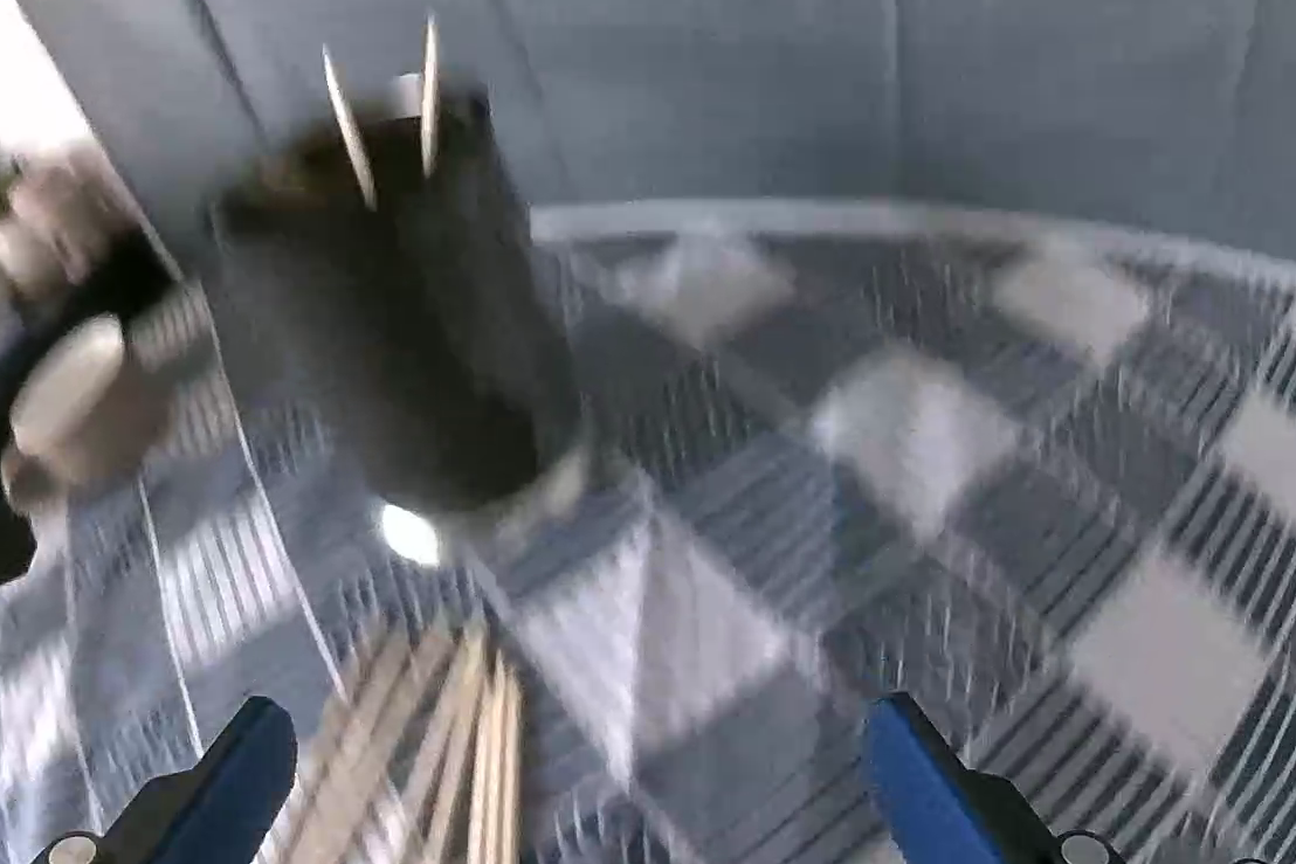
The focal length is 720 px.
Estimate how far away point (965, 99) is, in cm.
29.0
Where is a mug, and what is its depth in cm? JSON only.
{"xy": [87, 414], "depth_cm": 35.9}
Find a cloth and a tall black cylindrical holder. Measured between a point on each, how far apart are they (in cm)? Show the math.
Cloth: at (1152, 519), depth ≈ 23.0 cm
Tall black cylindrical holder: at (405, 308), depth ≈ 21.5 cm
Difference across the image ≈ 30.6 cm
Depth difference = 23.0 - 21.5 = 1.5 cm
Total distance = sqrt(difference across the image^2 + depth difference^2) = sqrt(30.6^2 + 1.5^2) = 30.6 cm
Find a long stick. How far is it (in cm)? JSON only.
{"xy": [463, 683], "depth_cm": 26.9}
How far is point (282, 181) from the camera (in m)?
0.25
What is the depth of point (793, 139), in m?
0.35
